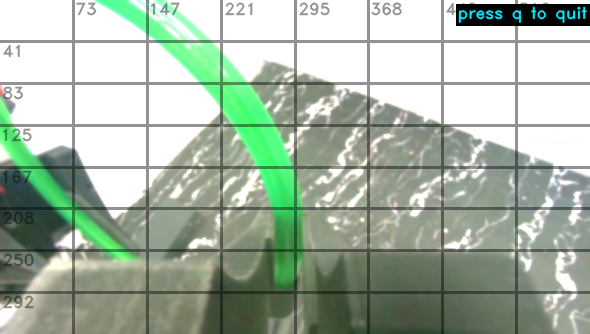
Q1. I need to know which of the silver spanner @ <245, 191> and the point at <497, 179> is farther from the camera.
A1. the silver spanner @ <245, 191>

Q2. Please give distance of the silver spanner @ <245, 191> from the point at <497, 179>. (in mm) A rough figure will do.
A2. 477 mm

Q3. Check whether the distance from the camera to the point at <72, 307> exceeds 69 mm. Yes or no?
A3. no

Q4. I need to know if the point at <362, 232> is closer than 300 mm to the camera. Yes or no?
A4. no

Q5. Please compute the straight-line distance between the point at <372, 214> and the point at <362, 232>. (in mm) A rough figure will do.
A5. 39 mm

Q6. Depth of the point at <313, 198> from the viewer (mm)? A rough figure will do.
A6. 598 mm

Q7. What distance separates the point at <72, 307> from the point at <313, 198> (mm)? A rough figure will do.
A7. 568 mm

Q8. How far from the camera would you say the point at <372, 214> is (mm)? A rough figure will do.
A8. 544 mm

